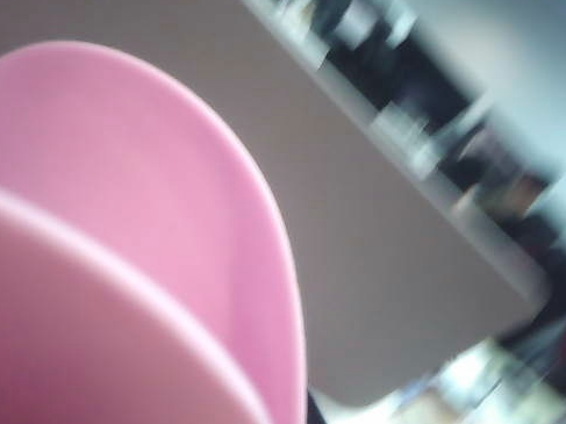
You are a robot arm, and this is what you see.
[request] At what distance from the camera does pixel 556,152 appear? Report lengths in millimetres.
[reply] 4351 mm
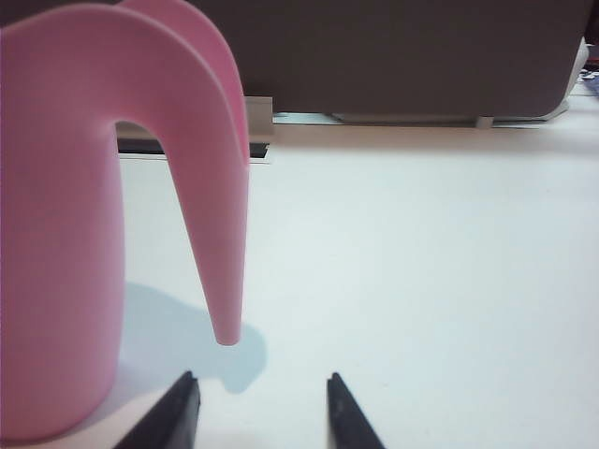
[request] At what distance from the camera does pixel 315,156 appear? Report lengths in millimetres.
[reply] 570 mm
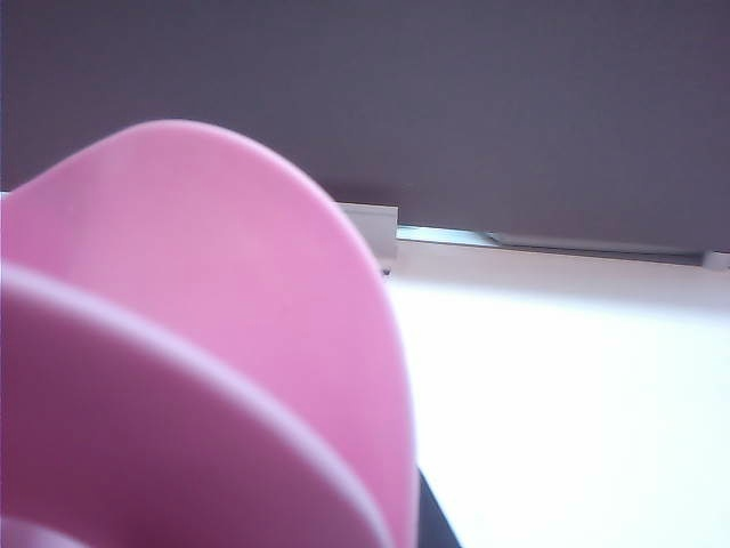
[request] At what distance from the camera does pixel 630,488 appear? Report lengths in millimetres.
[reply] 285 mm
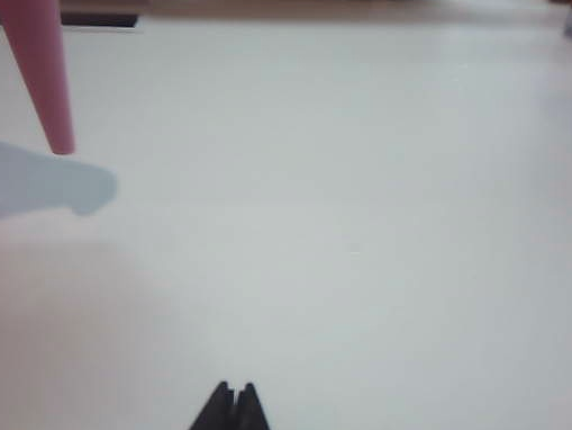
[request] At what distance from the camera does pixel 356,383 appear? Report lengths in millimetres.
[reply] 240 mm
